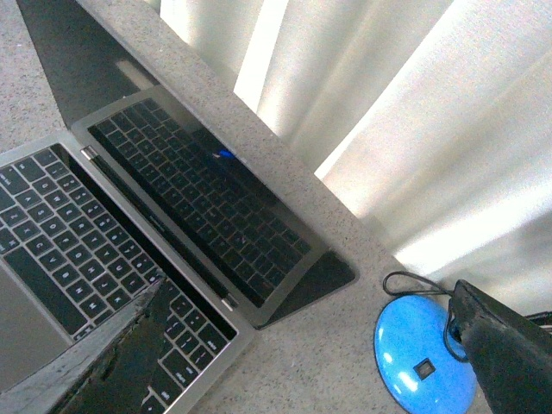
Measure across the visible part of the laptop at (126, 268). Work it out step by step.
True span ≈ 30.3 cm
Edges: (28, 144), (214, 379)
Span in pixels = √((214 - 28)² + (379 - 144)²) = 300 px
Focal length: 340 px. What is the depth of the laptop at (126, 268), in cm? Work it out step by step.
Depth = focal length × true span / span in pixels = 340 × 30.3 / 300 = 34.3 cm
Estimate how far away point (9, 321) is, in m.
0.276
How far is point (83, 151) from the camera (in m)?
0.370
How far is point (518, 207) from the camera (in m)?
0.312
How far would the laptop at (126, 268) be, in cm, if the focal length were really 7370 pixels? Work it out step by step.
Depth = focal length × true span / span in pixels = 7370 × 30.3 / 300 = 744.4 cm
